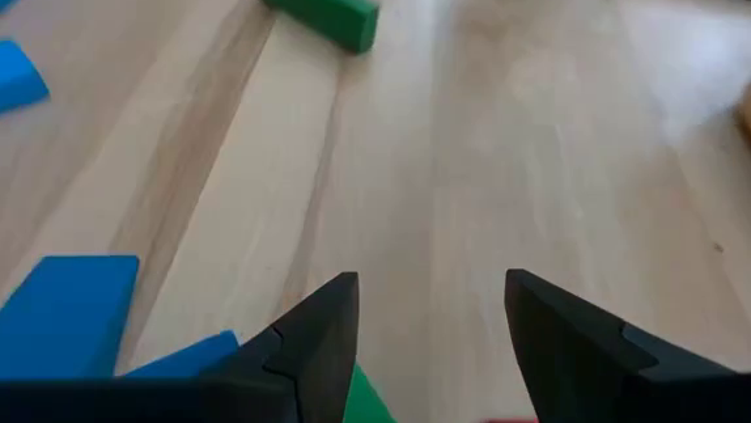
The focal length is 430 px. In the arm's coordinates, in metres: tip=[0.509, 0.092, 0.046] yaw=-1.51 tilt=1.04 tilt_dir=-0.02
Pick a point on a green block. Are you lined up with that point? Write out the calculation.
Green block: pixel (339, 12)
Spot straight below the gripper: (403, 355)
Offset right in the picture ~ -0.036 m
Offset up in the picture ~ 0.175 m
Picture right, in the arm's axes = (cos(yaw), sin(yaw)) = (cos(-1.51), sin(-1.51)) = (0.061, -0.998)
Picture up, in the arm's axes = (-sin(yaw), cos(yaw)) = (0.998, 0.061)
Move = offset right * picture right + offset up * picture up = -0.036 * (0.061, -0.998) + 0.175 * (0.998, 0.061) = (0.172, 0.047) m
Target = tip + move = (0.509, 0.092) + (0.172, 0.047) = (0.681, 0.139) m
Length of the move = sqrt(0.172**2 + 0.047**2) = 0.178 m
Lined up (within 0.02 m)? 0.178 >= 0.02, so no
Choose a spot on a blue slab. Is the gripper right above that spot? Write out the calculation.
Blue slab: pixel (51, 335)
Spot straight below the gripper: (403, 355)
Offset right in the picture ~ -0.101 m
Offset up in the picture ~ -0.007 m (measured in the arm's xy plane; from this camera angle, the point appears above the landing spot)
Picture right, in the arm's axes = (cos(yaw), sin(yaw)) = (cos(-1.51), sin(-1.51)) = (0.061, -0.998)
Picture up, in the arm's axes = (-sin(yaw), cos(yaw)) = (0.998, 0.061)
Move = offset right * picture right + offset up * picture up = -0.101 * (0.061, -0.998) + (-0.007) * (0.998, 0.061) = (-0.013, 0.100) m
Target = tip + move = (0.509, 0.092) + (-0.013, 0.100) = (0.496, 0.192) m
Length of the move = sqrt((-0.013)**2 + 0.100**2) = 0.101 m
Lined up (within 0.02 m)? 0.101 >= 0.02, so no
